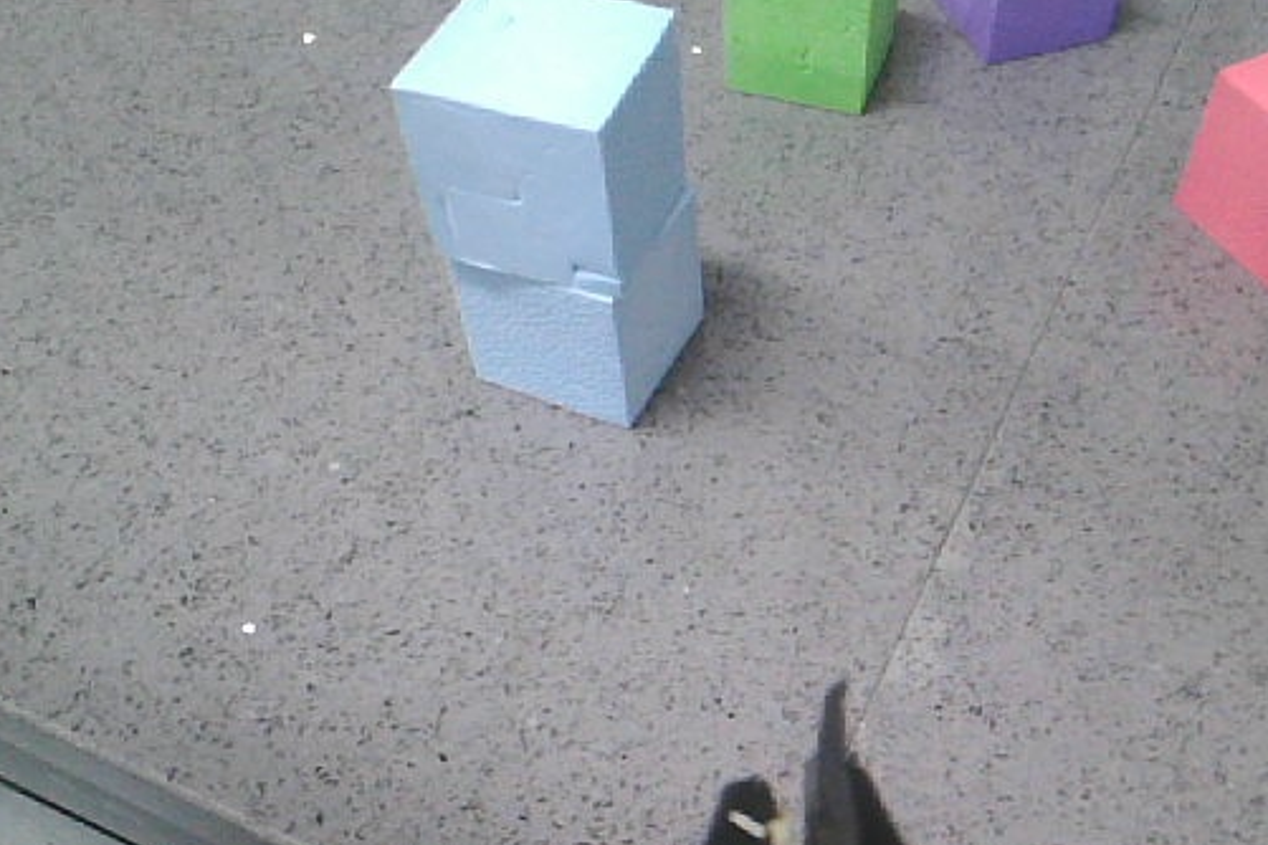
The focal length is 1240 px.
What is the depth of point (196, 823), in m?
0.352
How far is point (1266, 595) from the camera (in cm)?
38.7
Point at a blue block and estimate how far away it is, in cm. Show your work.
Location: (540, 104)
Edge pixels: (403, 136), (681, 122)
Apparent span = sqrt((681 - 403)^2 + (136 - 122)^2) = 278 px
Physical span: about 8.0 cm
Distance from the camera = focal length * physical span / apparent span = 1240 * 8.0 / 278 = 35.7 cm
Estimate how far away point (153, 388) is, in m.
0.427
